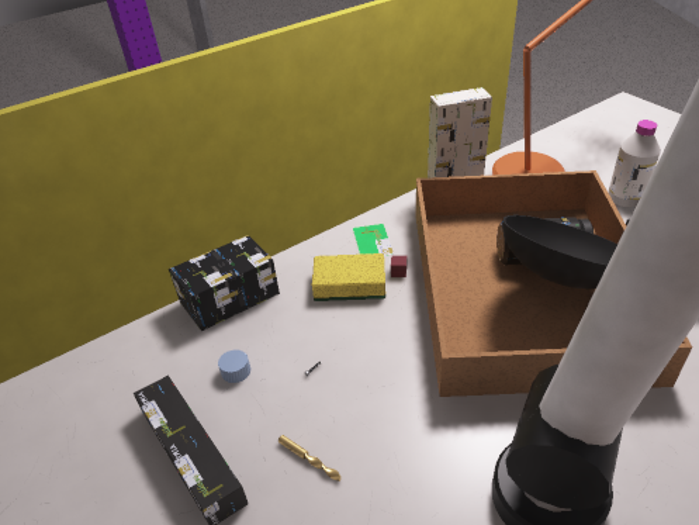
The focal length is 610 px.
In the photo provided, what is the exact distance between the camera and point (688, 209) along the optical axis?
1.185 feet

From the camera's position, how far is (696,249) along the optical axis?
1.218 ft

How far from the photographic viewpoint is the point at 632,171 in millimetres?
1021

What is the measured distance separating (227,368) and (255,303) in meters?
0.144

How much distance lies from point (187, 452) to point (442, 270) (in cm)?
47.1

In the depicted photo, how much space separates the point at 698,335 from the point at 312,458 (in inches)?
21.79

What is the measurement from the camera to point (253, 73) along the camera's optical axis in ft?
4.053

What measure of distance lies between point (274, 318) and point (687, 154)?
643mm

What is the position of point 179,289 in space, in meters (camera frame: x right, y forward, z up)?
(-0.245, 0.892, -0.040)

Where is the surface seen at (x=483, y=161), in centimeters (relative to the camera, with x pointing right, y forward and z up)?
(23.2, 107.1, 17.4)

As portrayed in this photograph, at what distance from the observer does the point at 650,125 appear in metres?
0.993

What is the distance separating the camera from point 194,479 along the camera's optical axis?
0.657m

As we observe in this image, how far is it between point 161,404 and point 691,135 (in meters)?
0.627

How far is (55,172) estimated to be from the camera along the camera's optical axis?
1102 mm

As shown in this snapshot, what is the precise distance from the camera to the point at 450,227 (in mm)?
1042

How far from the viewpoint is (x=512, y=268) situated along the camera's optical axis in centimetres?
95.1

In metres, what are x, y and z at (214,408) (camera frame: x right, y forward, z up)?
(-0.173, 0.778, -0.188)
